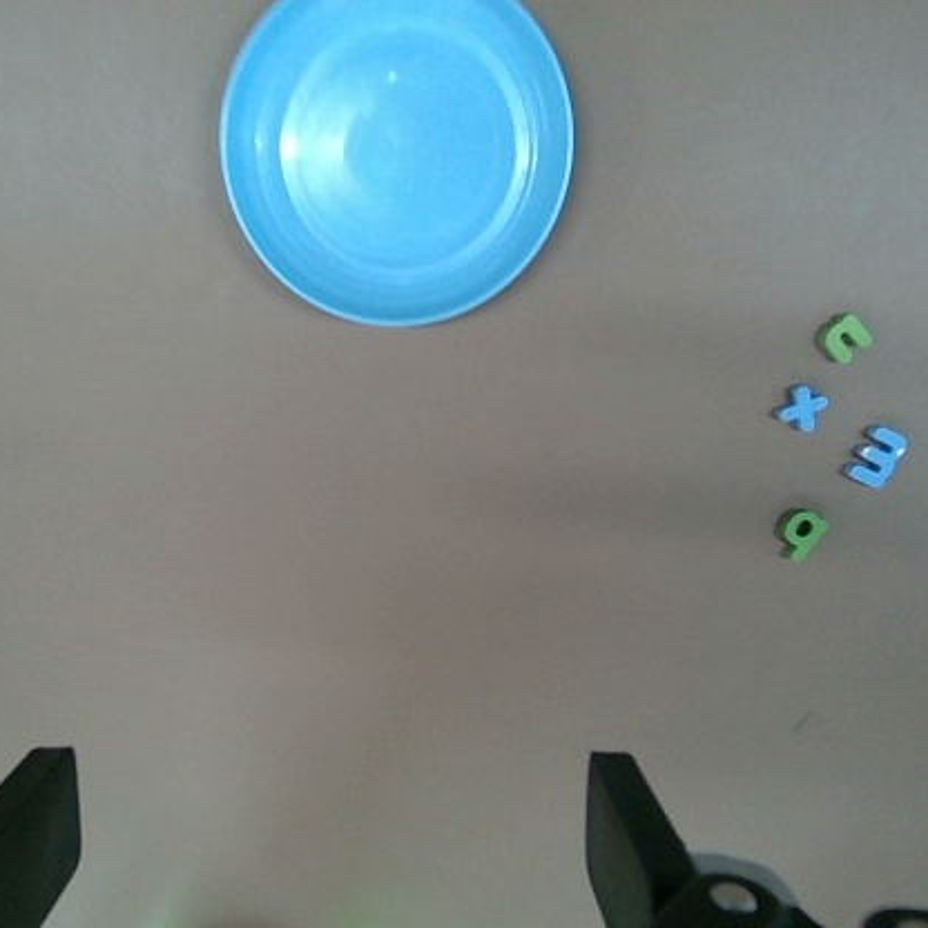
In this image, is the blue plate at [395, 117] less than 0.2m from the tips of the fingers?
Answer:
no
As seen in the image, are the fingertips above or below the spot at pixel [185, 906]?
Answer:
above
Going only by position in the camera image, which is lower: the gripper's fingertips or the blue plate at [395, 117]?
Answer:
the gripper's fingertips
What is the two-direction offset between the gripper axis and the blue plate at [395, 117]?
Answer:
right by 0.015m, up by 0.239m
